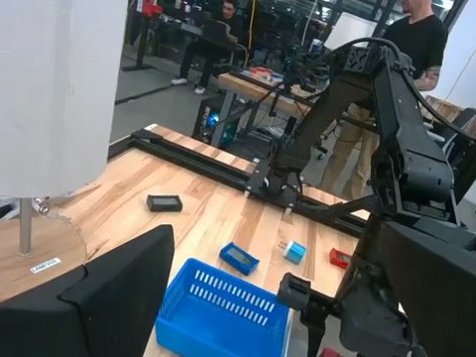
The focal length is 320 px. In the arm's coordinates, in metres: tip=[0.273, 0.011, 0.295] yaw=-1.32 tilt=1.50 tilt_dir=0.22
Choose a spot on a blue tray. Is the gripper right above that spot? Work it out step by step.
Blue tray: pixel (222, 318)
Spot straight below the gripper: below the picture
Error right in the picture: about 0.046 m
Error up in the picture: about 0.237 m
Picture right, in the arm's axes = (cos(yaw), sin(yaw)) = (cos(-1.32), sin(-1.32)) = (0.248, -0.969)
Picture up, in the arm's axes = (-sin(yaw), cos(yaw)) = (0.969, 0.248)
Move = error right * picture right + error up * picture up = 0.046 * (0.248, -0.969) + 0.237 * (0.969, 0.248) = (0.241, 0.014) m
Target = tip + move = (0.273, 0.011) + (0.241, 0.014) = (0.514, 0.025) m
Distance to move = sqrt(0.241^2 + 0.014^2) = 0.241 m
Lined up (within 0.02 m)? 0.241 >= 0.02, so no
